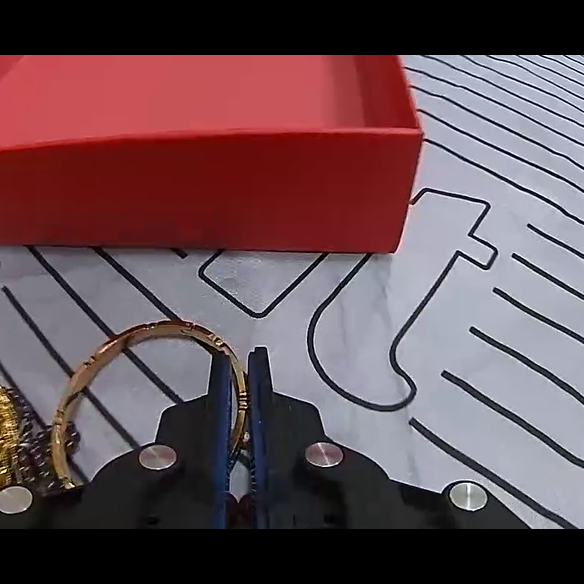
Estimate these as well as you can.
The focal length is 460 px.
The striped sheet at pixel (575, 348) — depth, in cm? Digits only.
13.3
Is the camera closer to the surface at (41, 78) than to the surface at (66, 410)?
no
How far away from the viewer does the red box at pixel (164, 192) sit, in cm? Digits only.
13.2
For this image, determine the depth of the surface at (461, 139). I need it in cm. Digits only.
19.2
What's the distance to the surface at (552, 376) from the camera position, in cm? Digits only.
12.8
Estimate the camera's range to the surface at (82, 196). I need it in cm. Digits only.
13.3
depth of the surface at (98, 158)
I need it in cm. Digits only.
12.0
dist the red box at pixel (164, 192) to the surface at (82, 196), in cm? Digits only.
2.8
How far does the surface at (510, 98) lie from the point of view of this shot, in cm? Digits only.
21.2
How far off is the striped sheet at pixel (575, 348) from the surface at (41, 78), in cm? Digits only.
31.2
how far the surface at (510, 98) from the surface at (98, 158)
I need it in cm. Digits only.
20.6
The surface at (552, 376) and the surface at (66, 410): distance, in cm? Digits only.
15.0
